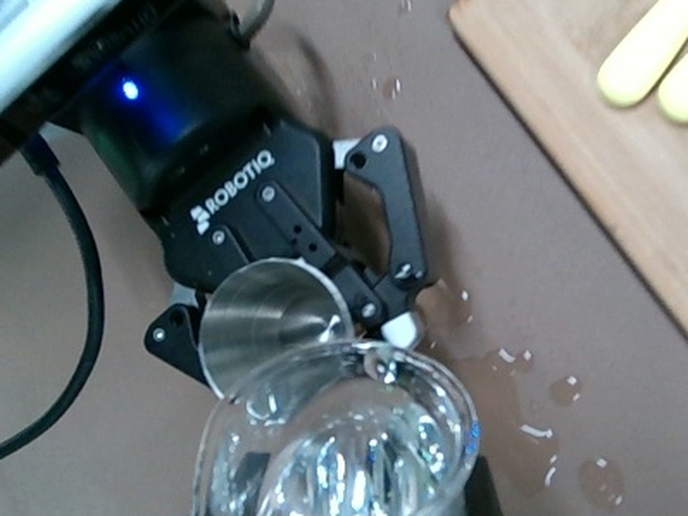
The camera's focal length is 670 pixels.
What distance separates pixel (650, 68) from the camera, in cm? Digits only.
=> 25.6
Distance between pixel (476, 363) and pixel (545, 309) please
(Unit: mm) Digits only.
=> 39
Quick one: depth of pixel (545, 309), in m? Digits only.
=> 0.288
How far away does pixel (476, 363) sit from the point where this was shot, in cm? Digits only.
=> 29.8
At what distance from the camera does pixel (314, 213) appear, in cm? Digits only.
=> 24.6
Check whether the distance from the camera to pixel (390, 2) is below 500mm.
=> Yep
